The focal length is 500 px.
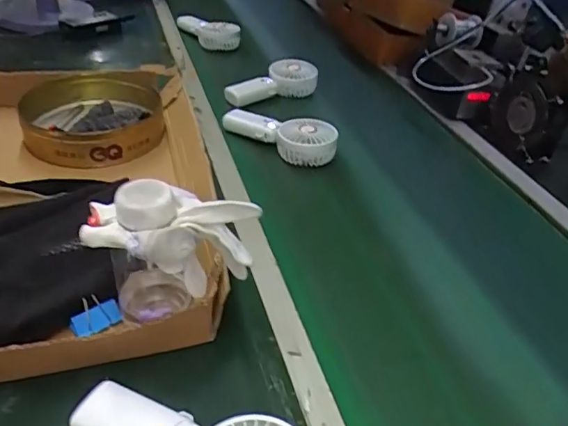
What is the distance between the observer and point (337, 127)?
75.2 centimetres

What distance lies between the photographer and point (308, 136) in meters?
0.736

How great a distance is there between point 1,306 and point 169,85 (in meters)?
0.494

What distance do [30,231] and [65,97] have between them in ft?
1.196

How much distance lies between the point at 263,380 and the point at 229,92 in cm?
54.2

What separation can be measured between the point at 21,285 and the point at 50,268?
1.00 inches

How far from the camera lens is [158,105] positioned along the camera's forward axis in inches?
28.74

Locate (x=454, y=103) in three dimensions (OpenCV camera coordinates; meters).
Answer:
(0.308, -0.199, 0.915)

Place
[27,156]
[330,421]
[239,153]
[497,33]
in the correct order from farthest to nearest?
[497,33], [239,153], [27,156], [330,421]

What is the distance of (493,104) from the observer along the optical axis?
873 millimetres

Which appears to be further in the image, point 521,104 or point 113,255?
point 521,104

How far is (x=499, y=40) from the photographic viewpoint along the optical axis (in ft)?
3.876

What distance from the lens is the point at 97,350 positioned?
40.6cm

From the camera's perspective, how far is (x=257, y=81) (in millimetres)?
887

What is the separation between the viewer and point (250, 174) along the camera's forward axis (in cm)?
78.6

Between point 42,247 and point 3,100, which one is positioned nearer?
point 42,247

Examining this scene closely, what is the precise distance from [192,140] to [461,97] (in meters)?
0.488

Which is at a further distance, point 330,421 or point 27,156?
point 27,156

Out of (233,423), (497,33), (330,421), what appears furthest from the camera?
(497,33)

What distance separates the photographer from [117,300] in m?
0.456

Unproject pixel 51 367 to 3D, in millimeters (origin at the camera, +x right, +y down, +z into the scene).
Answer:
(-187, 124, 406)

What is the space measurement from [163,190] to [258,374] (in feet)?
0.593

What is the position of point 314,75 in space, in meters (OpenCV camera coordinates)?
(0.057, -0.259, 0.952)
